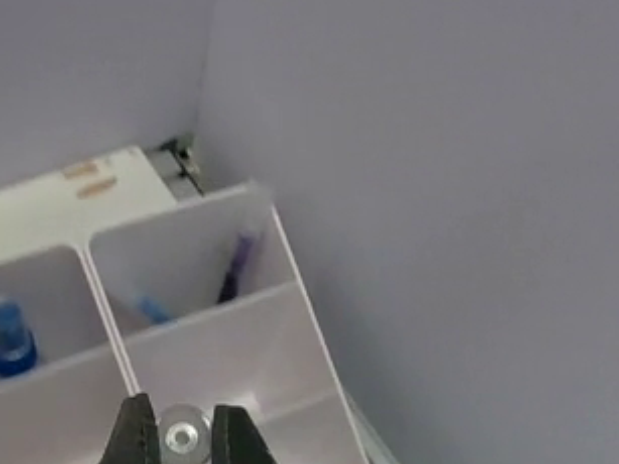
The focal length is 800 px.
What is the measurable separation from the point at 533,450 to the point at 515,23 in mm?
208

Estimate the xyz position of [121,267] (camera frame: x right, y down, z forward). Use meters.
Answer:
(-0.089, 0.017, 0.369)

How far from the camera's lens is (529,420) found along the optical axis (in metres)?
0.406

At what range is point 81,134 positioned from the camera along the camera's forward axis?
535mm

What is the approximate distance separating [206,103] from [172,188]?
6.6cm

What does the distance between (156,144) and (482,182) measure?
11.32 inches

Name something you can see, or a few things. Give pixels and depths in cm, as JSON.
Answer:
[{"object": "slim stick", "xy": [182, 440], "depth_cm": 12.2}]

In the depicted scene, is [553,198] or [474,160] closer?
[553,198]

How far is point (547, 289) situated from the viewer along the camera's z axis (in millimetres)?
371

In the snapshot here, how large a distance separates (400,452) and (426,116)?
0.226 meters

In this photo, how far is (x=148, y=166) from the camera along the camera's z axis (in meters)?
0.568

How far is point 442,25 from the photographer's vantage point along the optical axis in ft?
1.220

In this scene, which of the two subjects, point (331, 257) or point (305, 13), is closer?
point (305, 13)

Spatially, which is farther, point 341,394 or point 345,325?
point 345,325

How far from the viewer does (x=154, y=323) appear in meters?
0.393

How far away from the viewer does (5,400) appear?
322 millimetres

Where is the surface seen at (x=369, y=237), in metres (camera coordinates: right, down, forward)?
(0.034, 0.004, 0.469)

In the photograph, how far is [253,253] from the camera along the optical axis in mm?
405
